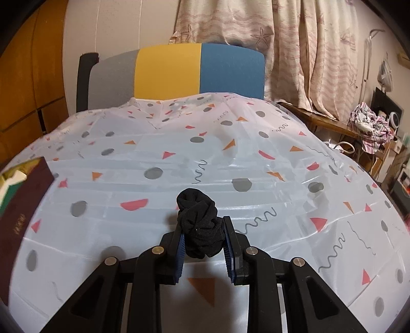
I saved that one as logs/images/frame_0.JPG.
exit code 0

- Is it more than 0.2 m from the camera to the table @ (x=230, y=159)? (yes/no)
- yes
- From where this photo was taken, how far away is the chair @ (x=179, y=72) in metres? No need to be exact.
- approximately 0.70 m
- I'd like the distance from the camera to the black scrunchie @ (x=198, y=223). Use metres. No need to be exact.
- approximately 0.10 m
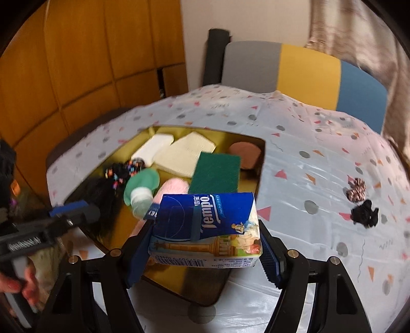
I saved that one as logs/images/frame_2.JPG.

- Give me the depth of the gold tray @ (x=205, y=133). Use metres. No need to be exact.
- approximately 0.32 m
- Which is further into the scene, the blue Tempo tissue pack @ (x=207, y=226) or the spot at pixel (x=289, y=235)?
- the spot at pixel (x=289, y=235)
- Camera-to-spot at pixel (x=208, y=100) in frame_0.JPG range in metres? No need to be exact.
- approximately 0.58 m
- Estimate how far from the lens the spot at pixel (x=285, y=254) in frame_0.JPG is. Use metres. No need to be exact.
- approximately 0.14 m
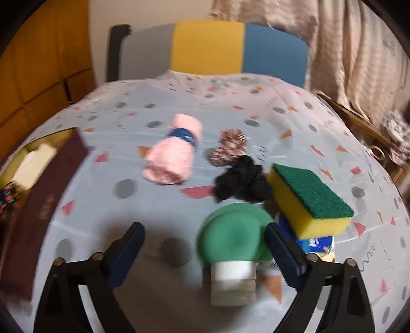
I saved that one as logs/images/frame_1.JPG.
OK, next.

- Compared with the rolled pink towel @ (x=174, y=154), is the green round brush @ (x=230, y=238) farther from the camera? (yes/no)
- no
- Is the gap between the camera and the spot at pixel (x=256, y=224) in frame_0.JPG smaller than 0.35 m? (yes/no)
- yes
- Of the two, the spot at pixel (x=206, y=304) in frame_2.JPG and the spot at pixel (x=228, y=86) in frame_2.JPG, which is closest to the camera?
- the spot at pixel (x=206, y=304) in frame_2.JPG
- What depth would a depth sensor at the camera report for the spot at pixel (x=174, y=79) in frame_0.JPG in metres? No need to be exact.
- approximately 0.72 m
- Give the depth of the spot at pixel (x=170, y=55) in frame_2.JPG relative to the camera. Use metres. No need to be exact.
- approximately 1.00 m
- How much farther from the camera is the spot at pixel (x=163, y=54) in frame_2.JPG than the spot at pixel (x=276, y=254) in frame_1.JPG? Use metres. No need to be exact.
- 0.85 m
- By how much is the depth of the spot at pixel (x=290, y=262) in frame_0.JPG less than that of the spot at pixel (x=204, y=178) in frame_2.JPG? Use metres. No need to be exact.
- 0.16 m
